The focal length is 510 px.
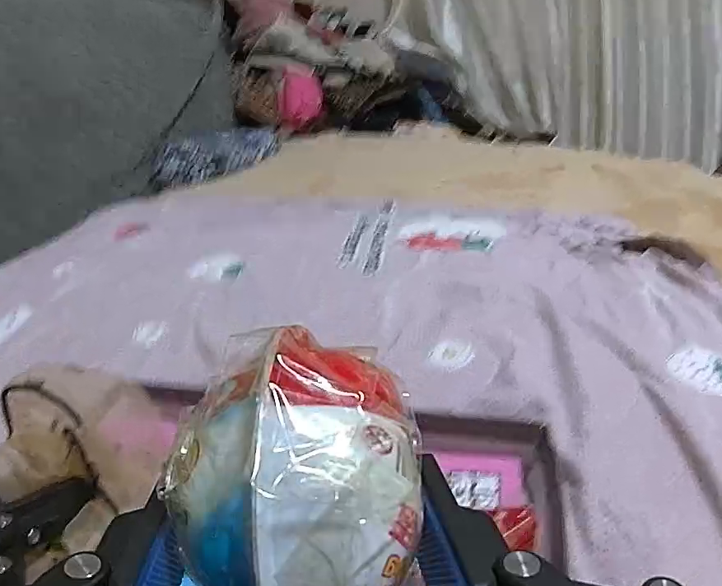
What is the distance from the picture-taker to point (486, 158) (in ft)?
3.839

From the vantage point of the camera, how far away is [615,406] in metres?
0.325

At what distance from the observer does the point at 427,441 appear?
0.305 metres

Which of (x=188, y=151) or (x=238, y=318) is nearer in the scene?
(x=238, y=318)

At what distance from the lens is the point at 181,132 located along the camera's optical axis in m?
1.248

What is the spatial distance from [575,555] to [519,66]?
2.377m

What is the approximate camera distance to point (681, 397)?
12.82 inches

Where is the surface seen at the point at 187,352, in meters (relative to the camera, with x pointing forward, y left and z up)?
(0.411, 0.147, -0.050)

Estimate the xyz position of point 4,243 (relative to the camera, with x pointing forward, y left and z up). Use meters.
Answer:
(0.704, 0.600, 0.099)

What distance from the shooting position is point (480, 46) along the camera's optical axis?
214.8cm

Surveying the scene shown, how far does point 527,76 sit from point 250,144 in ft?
5.128

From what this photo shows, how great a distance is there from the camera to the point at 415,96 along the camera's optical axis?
69.29 inches

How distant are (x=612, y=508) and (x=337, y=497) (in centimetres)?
24.8

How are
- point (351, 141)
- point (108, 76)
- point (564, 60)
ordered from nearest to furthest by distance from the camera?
point (108, 76)
point (351, 141)
point (564, 60)

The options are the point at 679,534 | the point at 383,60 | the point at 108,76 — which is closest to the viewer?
the point at 679,534

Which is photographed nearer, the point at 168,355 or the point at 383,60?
the point at 168,355

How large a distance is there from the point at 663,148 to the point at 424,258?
7.532ft

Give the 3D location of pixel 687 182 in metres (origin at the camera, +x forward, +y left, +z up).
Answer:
(1.025, -0.800, 0.282)

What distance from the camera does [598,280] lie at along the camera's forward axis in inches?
20.07

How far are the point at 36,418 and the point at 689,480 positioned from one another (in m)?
0.359

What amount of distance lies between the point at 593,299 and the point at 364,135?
3.824 ft

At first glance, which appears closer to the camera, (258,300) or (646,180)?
(258,300)

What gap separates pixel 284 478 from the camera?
7.2 centimetres
